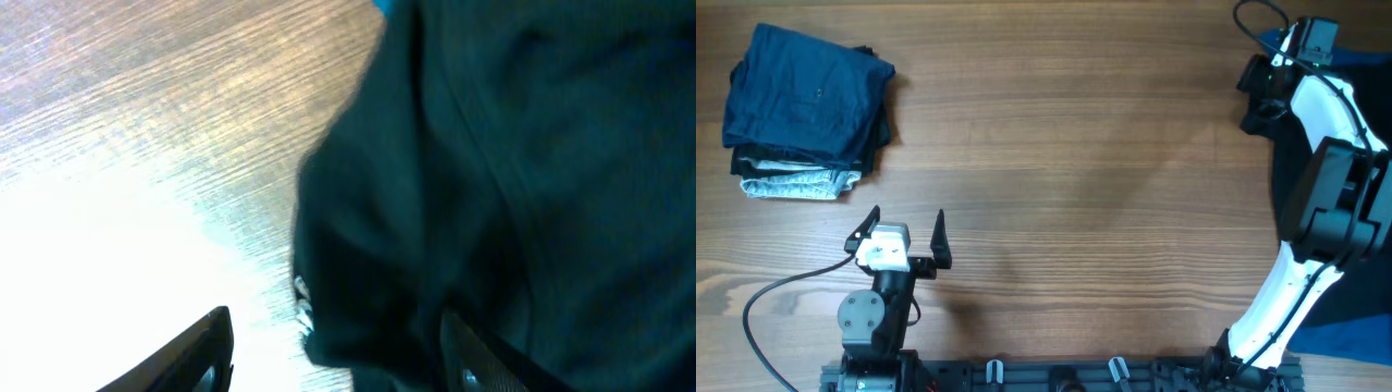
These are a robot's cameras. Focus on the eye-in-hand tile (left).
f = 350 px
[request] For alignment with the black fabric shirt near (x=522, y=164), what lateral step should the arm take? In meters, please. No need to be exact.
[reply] Right by 0.06 meters.
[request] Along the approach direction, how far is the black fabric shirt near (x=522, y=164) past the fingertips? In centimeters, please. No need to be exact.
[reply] 4 centimeters.
